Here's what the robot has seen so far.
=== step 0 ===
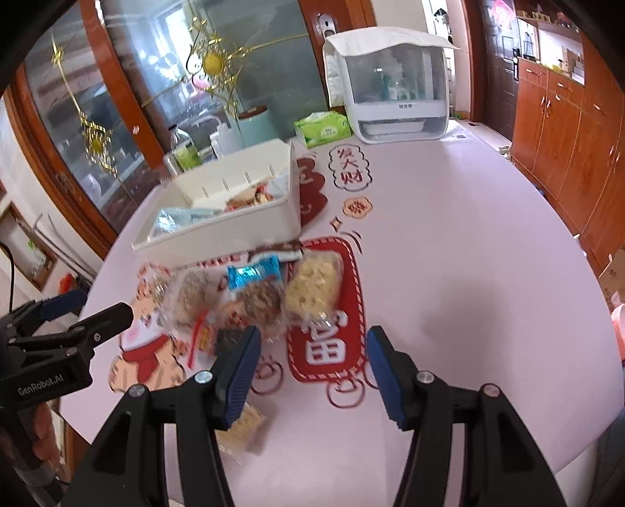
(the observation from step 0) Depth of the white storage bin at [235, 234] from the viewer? 34 cm from the camera.
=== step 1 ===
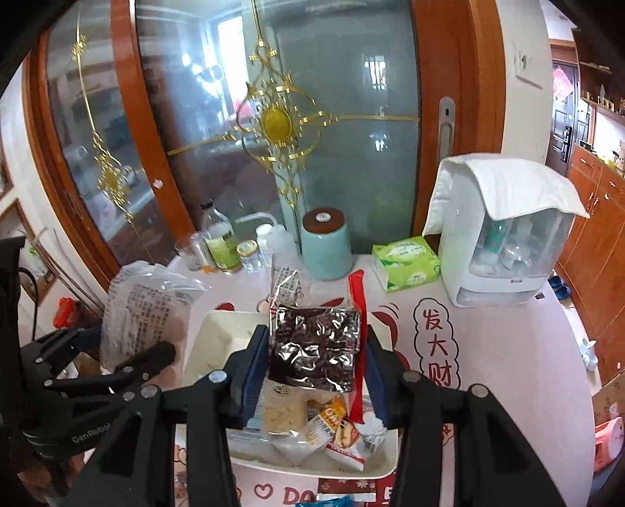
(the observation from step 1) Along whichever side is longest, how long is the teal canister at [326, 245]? 16 cm, roughly.
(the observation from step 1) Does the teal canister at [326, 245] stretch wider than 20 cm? No
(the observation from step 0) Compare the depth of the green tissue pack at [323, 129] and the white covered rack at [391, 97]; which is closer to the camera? I'd say the white covered rack.
